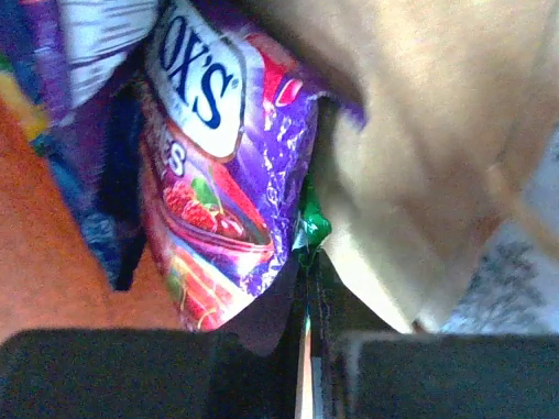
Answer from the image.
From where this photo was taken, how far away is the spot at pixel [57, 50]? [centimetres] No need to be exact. 9 cm
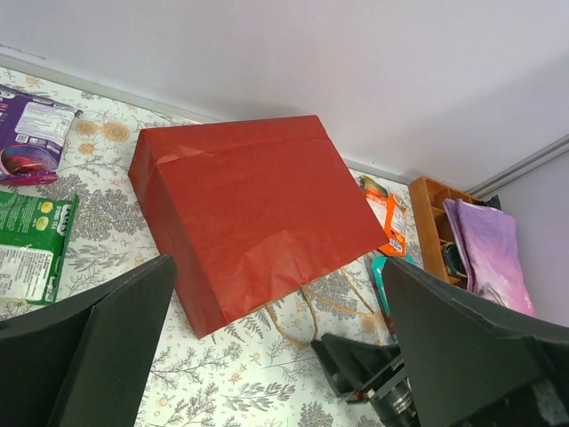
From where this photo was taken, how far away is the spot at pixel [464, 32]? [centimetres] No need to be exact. 54 cm
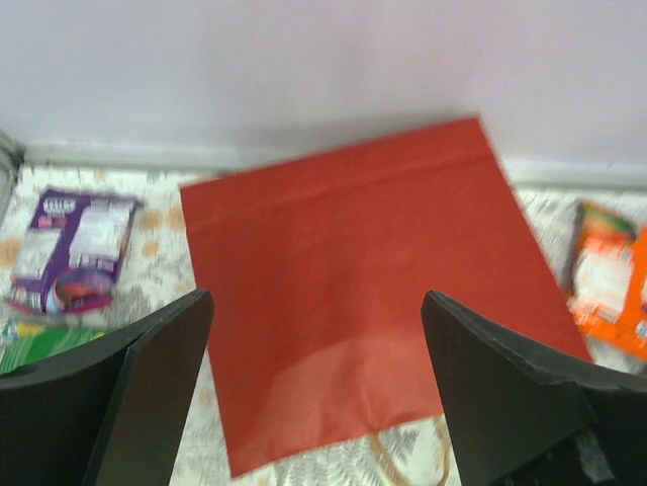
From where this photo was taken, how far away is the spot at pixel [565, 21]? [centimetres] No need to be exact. 32 cm
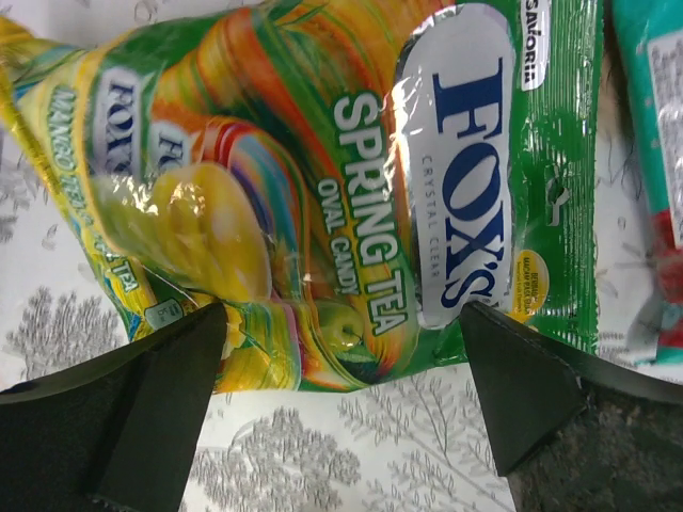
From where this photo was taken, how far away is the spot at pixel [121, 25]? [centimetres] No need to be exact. 14 cm
